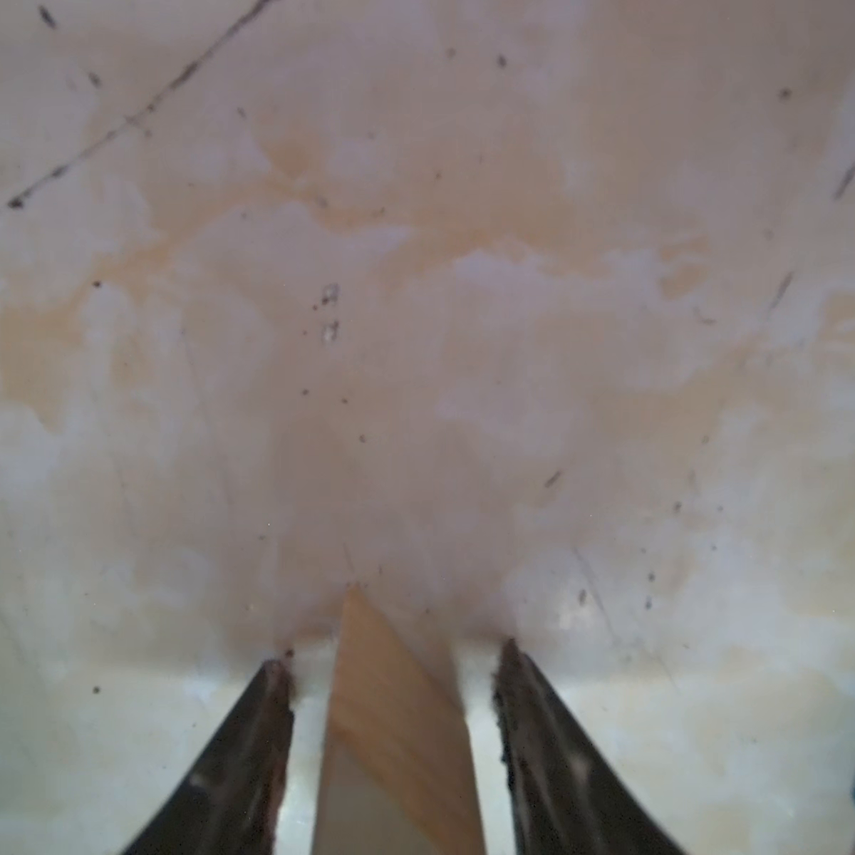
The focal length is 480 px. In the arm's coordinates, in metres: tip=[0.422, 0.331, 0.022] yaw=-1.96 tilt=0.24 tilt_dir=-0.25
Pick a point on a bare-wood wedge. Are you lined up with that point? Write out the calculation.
Bare-wood wedge: pixel (394, 739)
Where the gripper would land: (397, 684)
Error right in the image ≈ 0.000 m
Error up in the image ≈ 0.000 m
Image right, in the arm's axes = (cos(yaw), sin(yaw)) = (cos(-1.96), sin(-1.96)) = (-0.379, -0.925)
Image up, in the arm's axes = (-sin(yaw), cos(yaw)) = (0.925, -0.379)
Move = error right × image right + error up × image up = 0.000 × (-0.379, -0.925) + 0.000 × (0.925, -0.379) = (0.000, 0.000) m
Target = tip + move = (0.422, 0.331) + (0.000, 0.000) = (0.422, 0.331) m
Length of the move = √(0.000² + 0.000²) = 0.000 m
Lined up (within 0.02 m)? 0.000 < 0.02, so yes
